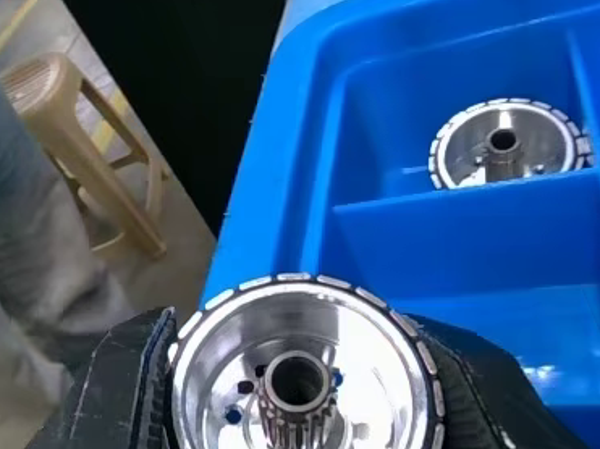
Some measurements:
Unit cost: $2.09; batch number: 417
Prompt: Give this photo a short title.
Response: Gripping a Round Metal Part

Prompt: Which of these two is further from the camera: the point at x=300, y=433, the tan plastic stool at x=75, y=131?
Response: the tan plastic stool

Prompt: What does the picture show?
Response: A gripper holds a round metal part with a hollow central shaft beside a blue divided bin containing a similar part, with a tan plastic stool in the background.

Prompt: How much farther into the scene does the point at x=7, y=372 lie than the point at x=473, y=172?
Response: approx. 449 millimetres

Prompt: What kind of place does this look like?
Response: An indoor workshop or factory floor

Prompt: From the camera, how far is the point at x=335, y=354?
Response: approx. 88 millimetres

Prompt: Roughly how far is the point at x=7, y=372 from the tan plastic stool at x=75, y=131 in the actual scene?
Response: approx. 488 millimetres

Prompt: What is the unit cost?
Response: $2.09

